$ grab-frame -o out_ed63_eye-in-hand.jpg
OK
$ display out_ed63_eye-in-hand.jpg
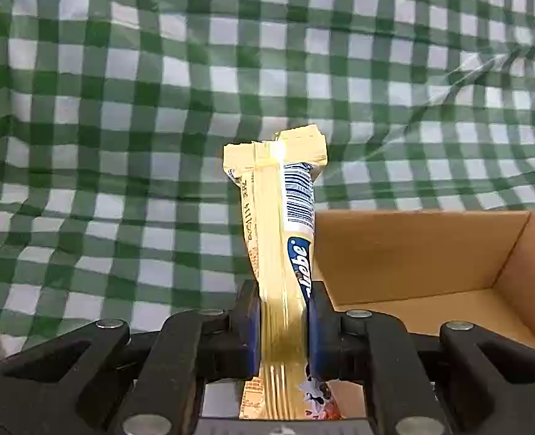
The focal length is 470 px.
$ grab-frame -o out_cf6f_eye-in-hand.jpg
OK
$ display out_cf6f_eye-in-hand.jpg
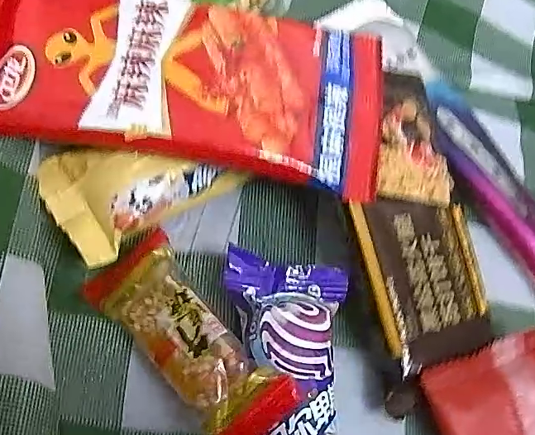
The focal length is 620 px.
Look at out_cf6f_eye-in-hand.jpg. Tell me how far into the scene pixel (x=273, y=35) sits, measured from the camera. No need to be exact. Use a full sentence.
The depth at pixel (x=273, y=35) is 19 cm.

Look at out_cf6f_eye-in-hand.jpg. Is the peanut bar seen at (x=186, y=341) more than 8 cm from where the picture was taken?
yes

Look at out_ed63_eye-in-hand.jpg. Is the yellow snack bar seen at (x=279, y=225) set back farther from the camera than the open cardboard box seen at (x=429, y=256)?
no

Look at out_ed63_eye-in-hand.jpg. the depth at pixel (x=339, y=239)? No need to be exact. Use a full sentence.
The estimated depth of pixel (x=339, y=239) from the camera is 37 cm.

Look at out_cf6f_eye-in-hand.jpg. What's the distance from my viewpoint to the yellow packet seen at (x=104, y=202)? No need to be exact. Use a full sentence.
The camera is separated from the yellow packet seen at (x=104, y=202) by 18 cm.

